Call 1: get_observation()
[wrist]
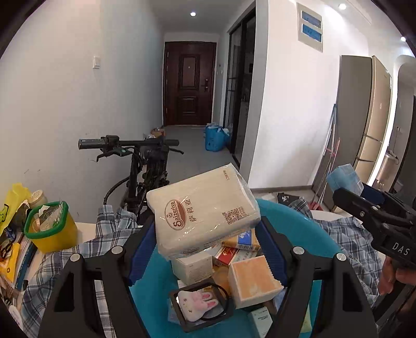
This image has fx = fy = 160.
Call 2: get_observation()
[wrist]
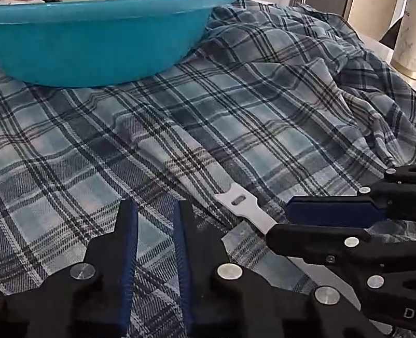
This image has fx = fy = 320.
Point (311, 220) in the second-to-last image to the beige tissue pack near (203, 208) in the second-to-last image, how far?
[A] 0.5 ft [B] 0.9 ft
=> B
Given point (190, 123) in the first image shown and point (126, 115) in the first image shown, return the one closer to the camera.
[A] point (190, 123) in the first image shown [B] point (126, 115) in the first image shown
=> B
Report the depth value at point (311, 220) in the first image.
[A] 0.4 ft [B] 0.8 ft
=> B
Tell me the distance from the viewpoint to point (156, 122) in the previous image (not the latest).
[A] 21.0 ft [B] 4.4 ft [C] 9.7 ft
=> C
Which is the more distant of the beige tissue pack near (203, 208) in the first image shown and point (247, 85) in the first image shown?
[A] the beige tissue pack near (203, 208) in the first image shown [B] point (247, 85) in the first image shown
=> B
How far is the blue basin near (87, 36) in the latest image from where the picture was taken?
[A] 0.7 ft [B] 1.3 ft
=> A
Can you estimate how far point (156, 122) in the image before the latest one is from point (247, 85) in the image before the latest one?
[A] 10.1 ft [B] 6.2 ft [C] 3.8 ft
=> B
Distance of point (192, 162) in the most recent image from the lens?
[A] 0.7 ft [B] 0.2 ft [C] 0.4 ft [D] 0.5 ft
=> A
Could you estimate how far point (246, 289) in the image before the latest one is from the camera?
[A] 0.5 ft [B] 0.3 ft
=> A
